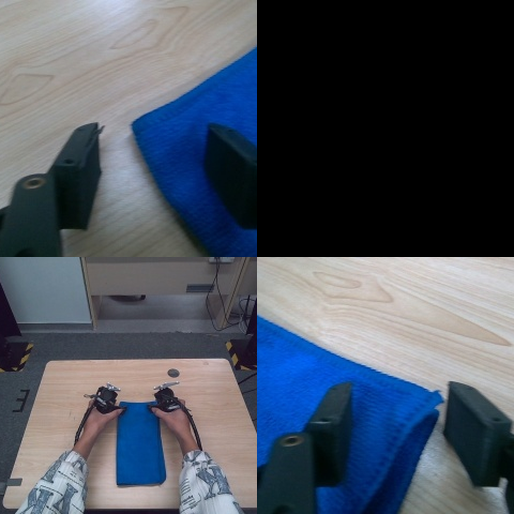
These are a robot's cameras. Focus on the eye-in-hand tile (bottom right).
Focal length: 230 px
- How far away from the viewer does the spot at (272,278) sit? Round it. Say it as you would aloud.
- Sixteen centimetres
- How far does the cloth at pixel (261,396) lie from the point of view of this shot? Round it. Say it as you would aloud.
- Ten centimetres
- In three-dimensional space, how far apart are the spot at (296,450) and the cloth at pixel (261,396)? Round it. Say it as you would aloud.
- Five centimetres
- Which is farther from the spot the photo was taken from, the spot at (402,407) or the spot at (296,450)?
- The spot at (402,407)
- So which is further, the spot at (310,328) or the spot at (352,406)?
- The spot at (310,328)
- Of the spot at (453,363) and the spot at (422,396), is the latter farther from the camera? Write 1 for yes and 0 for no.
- 0
